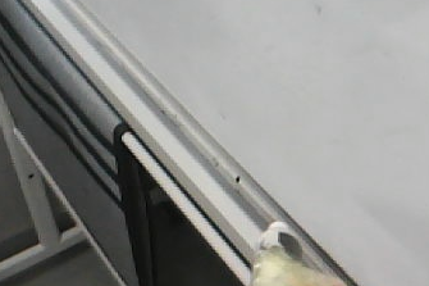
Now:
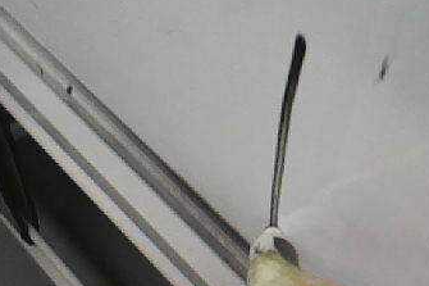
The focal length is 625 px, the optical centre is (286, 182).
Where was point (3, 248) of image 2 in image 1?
out of view
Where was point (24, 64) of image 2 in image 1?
[196, 158]
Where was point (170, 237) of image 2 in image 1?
out of view
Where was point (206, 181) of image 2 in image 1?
[345, 253]
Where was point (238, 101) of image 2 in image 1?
[384, 193]
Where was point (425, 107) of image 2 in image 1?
out of view
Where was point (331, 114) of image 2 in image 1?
out of view
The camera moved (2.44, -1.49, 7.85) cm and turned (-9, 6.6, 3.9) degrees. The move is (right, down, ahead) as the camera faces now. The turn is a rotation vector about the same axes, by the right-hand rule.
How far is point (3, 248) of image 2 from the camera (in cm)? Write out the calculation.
Match in image 1: out of view, so can't triangulate
Depth by eye ≈ 116.0 cm
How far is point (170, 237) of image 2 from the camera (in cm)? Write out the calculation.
Match in image 1: out of view, so can't triangulate
Depth by eye ≈ 29.2 cm
